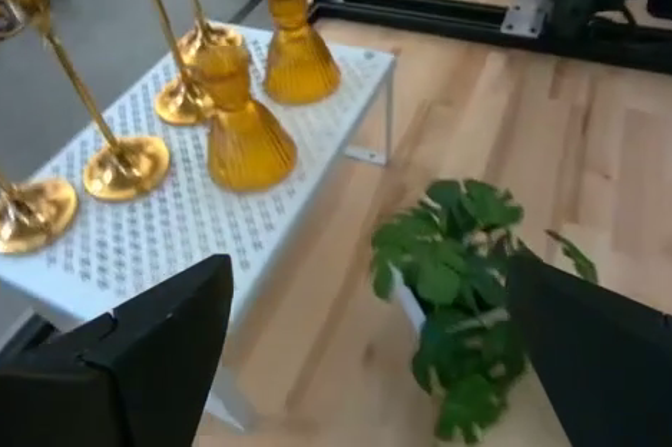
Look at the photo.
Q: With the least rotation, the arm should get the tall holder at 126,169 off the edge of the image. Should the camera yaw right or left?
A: right
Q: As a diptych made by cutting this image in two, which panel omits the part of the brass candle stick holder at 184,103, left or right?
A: right
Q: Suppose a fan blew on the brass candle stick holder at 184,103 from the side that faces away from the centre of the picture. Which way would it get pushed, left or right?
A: right
